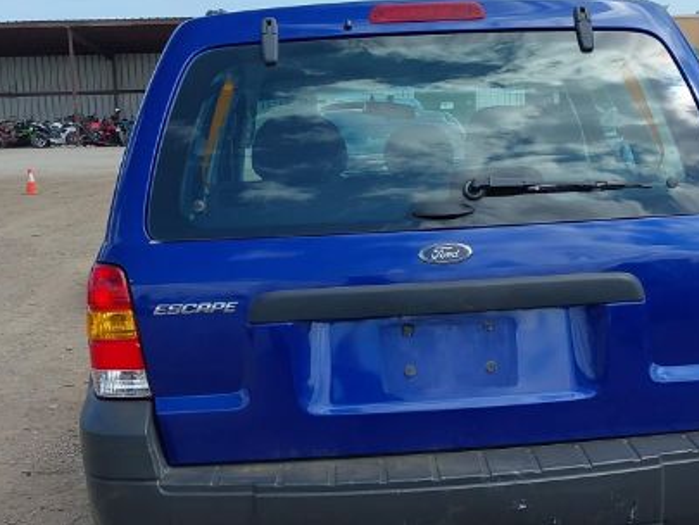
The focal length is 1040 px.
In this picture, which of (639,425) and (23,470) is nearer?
(639,425)

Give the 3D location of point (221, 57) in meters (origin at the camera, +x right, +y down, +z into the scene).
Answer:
(-0.34, -0.55, 2.86)

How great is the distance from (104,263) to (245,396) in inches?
19.3

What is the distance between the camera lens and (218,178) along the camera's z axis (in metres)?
2.78

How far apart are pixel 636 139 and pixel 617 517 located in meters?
1.01

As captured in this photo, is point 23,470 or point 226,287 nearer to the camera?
point 226,287

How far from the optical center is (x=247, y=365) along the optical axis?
8.57ft

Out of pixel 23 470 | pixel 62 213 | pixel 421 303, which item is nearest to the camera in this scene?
pixel 421 303

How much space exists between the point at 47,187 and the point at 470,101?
20.8m

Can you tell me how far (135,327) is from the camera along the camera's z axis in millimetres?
2643

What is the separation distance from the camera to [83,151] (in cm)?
4032

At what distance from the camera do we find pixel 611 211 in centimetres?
266

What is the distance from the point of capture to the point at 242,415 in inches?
103

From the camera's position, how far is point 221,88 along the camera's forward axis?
9.38 ft

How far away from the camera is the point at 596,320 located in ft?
8.62

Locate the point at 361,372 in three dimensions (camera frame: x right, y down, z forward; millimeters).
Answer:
(32, 276, 2619)

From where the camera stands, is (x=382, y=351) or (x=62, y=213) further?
(x=62, y=213)

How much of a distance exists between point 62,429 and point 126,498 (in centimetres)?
312

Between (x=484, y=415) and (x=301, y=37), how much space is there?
1130 mm

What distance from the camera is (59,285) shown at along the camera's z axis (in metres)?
9.90

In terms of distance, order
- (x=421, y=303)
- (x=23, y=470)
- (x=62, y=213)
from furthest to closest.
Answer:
(x=62, y=213), (x=23, y=470), (x=421, y=303)

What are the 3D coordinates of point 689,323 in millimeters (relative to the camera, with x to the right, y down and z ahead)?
(888, 160, 2643)

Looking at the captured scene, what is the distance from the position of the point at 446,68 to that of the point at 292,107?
0.43 meters
